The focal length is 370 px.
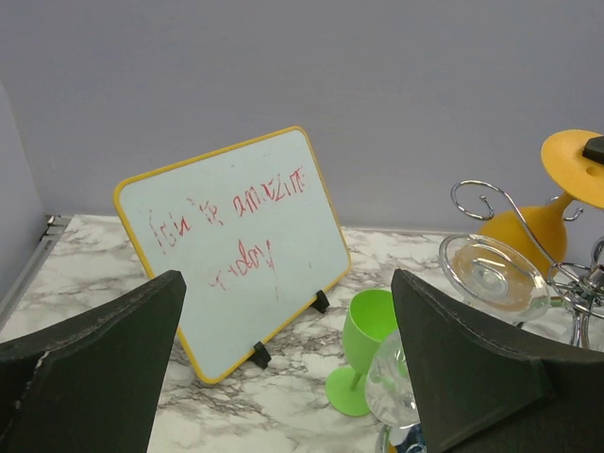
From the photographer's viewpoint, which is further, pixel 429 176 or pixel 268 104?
pixel 429 176

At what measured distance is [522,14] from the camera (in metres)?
0.624

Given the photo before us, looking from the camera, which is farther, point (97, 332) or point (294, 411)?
point (294, 411)

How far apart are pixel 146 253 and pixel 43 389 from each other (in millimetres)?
387

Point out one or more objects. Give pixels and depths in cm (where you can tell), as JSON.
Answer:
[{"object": "upright lime-green goblet", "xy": [363, 349], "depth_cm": 41.0}, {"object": "inverted clear glass", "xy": [491, 274]}]

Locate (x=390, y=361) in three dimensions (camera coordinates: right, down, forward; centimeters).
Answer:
(6.6, 10.2, 28.8)

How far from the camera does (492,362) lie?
71mm

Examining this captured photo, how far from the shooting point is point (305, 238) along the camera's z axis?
2.032 feet

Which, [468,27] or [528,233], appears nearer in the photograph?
[528,233]

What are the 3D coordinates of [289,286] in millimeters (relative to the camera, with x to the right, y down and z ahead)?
(-25, 87, 583)

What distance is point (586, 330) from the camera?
0.887 ft

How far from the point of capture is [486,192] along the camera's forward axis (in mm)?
861

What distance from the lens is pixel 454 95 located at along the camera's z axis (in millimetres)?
701

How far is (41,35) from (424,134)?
2.213 feet

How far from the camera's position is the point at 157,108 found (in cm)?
64.1

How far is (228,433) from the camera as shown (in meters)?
0.451

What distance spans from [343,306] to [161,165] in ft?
1.422

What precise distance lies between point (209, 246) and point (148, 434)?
38.6 centimetres
